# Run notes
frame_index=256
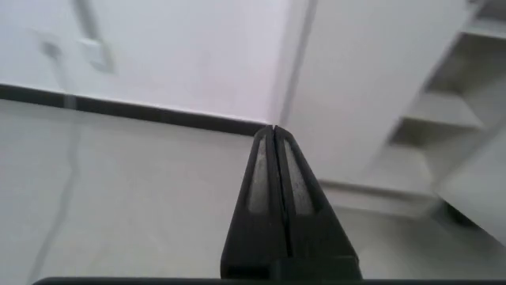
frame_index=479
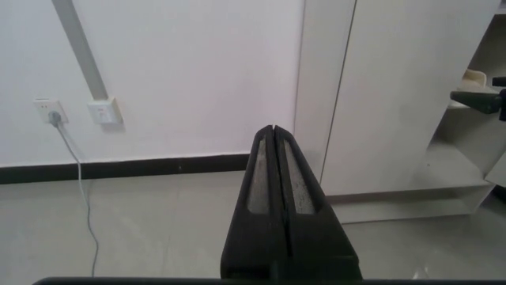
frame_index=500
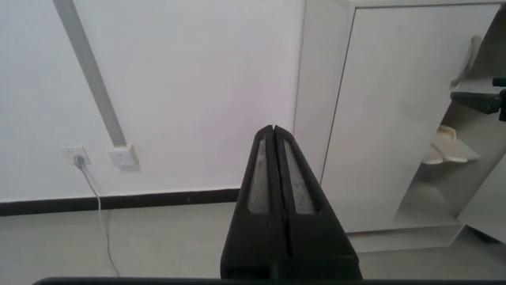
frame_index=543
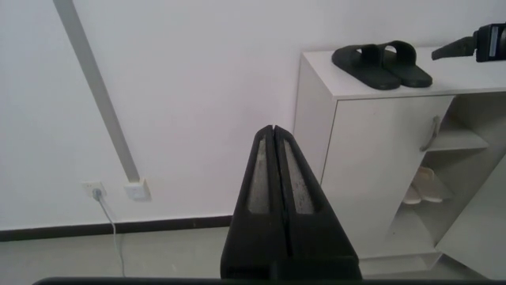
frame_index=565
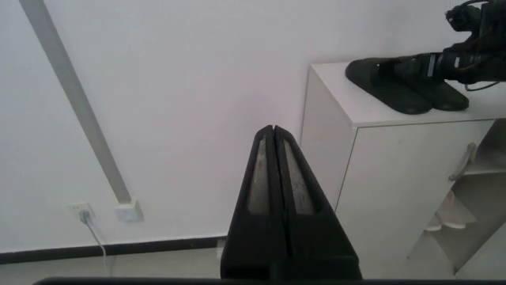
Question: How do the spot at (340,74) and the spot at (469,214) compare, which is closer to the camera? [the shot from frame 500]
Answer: the spot at (340,74)

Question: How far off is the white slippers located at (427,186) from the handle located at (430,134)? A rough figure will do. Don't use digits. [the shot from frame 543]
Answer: three hundred sixty-four millimetres

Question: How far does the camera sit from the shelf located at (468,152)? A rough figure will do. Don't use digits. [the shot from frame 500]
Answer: seven hundred four millimetres

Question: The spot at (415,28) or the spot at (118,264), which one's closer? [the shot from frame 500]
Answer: the spot at (415,28)

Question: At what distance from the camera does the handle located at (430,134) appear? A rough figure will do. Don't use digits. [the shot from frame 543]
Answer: five hundred forty-two millimetres

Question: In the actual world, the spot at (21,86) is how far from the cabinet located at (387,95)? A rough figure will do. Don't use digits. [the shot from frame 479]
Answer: eight hundred seventy-six millimetres

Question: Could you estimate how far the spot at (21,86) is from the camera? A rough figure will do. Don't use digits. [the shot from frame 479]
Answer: six hundred sixty-four millimetres

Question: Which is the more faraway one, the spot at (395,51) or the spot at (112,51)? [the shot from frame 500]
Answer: the spot at (112,51)

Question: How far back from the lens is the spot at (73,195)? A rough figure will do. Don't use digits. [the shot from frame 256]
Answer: seven hundred thirty-eight millimetres

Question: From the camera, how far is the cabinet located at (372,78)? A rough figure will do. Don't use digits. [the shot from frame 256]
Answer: four hundred fifty-seven millimetres

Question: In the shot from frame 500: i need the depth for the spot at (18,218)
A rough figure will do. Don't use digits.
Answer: nine hundred eleven millimetres

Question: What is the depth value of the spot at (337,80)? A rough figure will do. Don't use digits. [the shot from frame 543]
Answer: five hundred twenty-four millimetres

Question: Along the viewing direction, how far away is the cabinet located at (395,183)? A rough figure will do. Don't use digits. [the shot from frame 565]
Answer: four hundred eighty-seven millimetres

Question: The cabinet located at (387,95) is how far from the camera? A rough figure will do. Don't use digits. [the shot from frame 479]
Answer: four hundred eighty-four millimetres

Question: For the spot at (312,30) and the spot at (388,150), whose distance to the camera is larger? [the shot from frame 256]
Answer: the spot at (388,150)

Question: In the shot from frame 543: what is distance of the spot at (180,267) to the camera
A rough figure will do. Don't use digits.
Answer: nine hundred fifty-three millimetres

